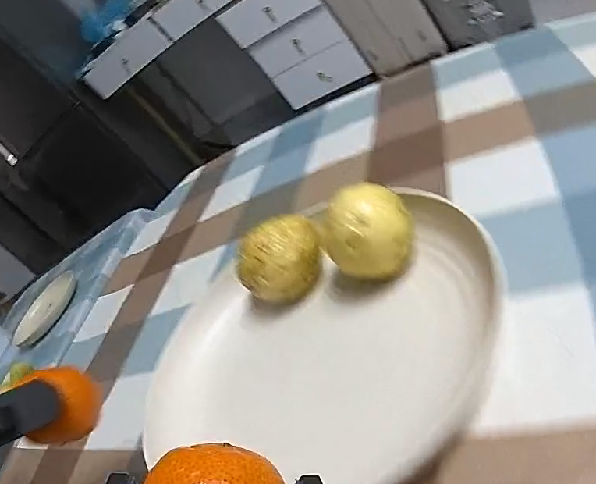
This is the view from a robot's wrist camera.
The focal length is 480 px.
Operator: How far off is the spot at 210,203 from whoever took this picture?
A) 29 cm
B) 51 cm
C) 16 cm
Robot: B
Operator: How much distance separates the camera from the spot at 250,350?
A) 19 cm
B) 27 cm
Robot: B
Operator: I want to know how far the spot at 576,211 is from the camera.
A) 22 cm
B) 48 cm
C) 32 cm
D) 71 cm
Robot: A
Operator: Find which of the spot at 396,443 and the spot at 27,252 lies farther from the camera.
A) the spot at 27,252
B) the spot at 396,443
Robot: A
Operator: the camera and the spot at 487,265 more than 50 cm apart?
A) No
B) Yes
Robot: A
